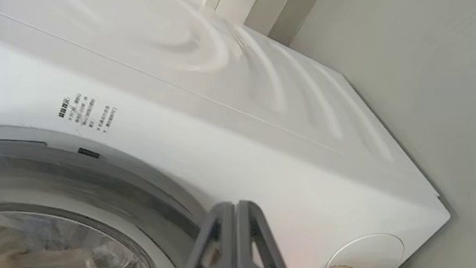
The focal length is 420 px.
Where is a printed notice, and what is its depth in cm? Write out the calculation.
Pixel: (84, 111)
Opposite edges: (62, 102), (112, 122)
Span in pixels = sqrt((112 - 62)**2 + (122 - 102)**2) = 54 px
Real span ~ 5.0 cm
Depth = focal length * real span / span in pixels = 420 * 5.0 / 54 = 38.9 cm
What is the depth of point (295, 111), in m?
0.57
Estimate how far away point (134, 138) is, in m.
0.42
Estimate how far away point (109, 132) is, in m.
0.42
